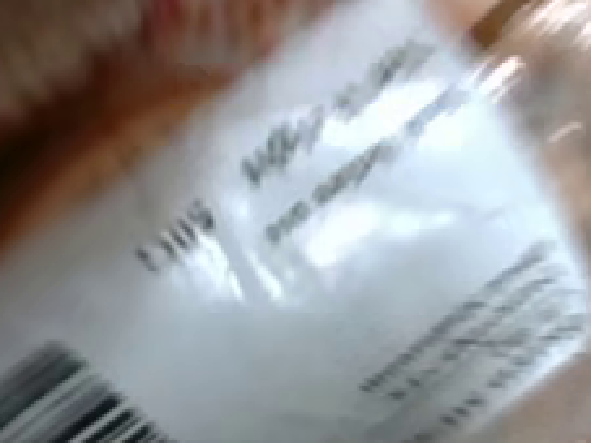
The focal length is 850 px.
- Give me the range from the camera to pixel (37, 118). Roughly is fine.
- about 96 millimetres
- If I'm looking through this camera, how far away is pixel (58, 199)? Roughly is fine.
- about 99 millimetres
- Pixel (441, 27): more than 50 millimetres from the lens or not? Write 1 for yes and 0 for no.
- 1
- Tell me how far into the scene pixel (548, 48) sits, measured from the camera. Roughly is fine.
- about 103 millimetres
